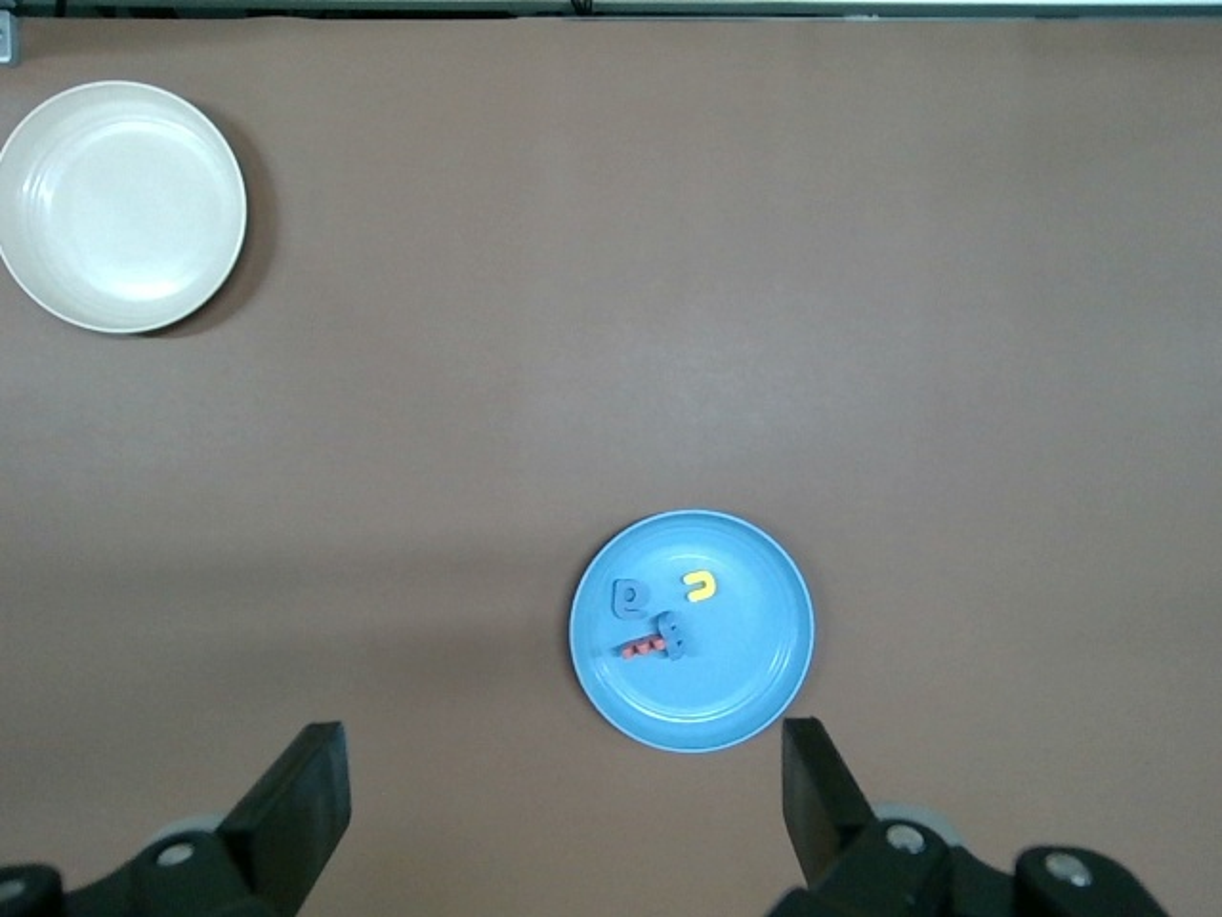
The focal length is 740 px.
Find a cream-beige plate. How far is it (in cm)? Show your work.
Location: (125, 209)
Edge pixels: (124, 81), (124, 333)
Apparent size = 333 - 81 = 252 px
Real size ≈ 20.3 cm
Depth = focal length × real size / apparent size = 740 × 20.3 / 252 = 59.6 cm
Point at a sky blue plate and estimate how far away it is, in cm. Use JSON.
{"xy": [736, 677], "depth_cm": 61.5}
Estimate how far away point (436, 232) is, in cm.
61.2
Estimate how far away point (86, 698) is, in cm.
60.6
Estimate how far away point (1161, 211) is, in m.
0.629
